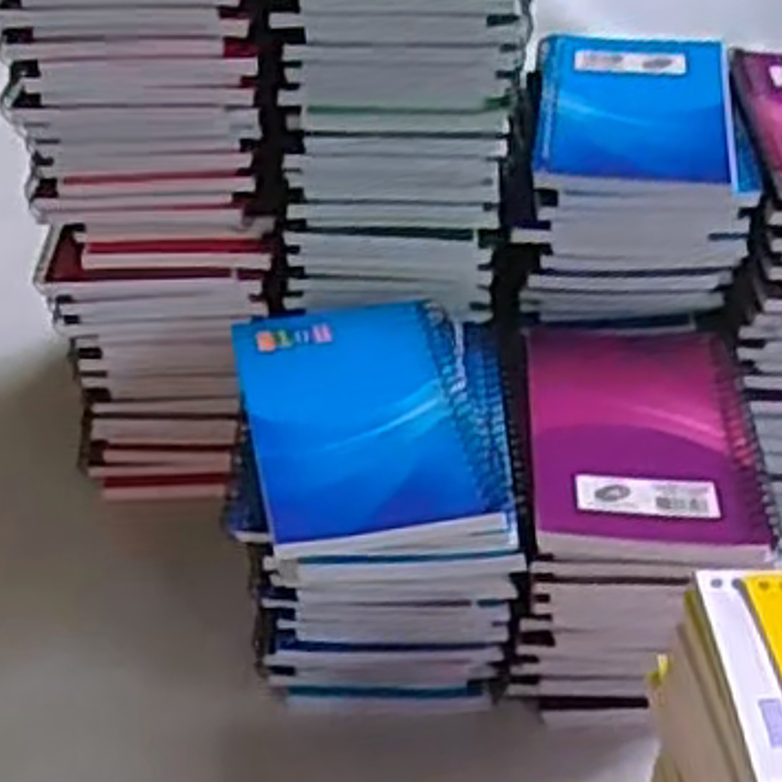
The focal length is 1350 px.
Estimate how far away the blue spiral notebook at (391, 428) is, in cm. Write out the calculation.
Edge pixels: (245, 428), (505, 428)
Actual size ≈ 9.7 cm
Size in pixels = 505 − 245 = 260 px
Distance from the camera = focal length × actual size ÷ size in pixels = 1350 × 9.7 ÷ 260 = 50.4 cm
